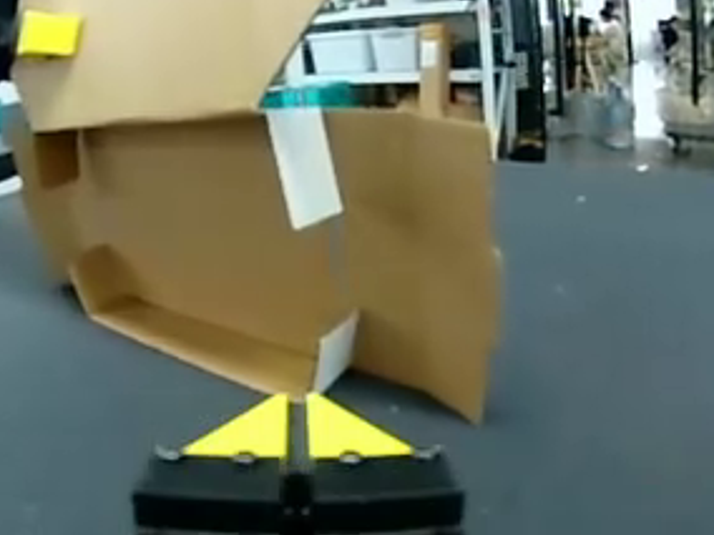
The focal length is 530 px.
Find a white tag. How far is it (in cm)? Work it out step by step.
Position in the image: (300, 146)
Edges: (292, 108), (317, 223)
Apparent size = sqrt((317 - 292)**2 + (223 - 108)**2) = 118 px
Real size ~ 4.9 cm
Distance from the camera = focal length * real size / apparent size = 530 * 4.9 / 118 = 22.0 cm
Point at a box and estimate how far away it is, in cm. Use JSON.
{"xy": [277, 247], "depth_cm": 26.8}
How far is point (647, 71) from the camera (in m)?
4.223
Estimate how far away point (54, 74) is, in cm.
27.9
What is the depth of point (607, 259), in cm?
34.7
